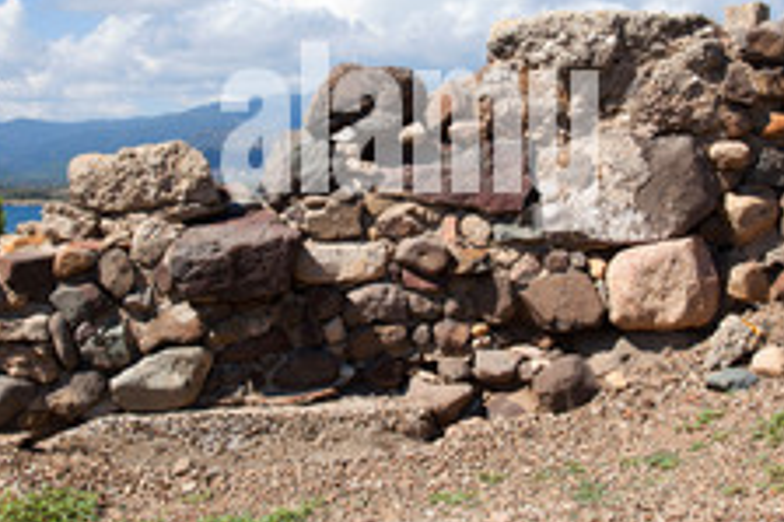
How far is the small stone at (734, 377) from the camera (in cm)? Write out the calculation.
Opposite edges: (704, 383), (758, 376)
True span ~ 32.9 cm
Span in the image = sqrt((758 - 704)**2 + (383 - 376)**2) = 54 px
Focal length ~ 1070 px
Depth = focal length * true span / span in the image = 1070 * 32.9 / 54 = 651.9 cm
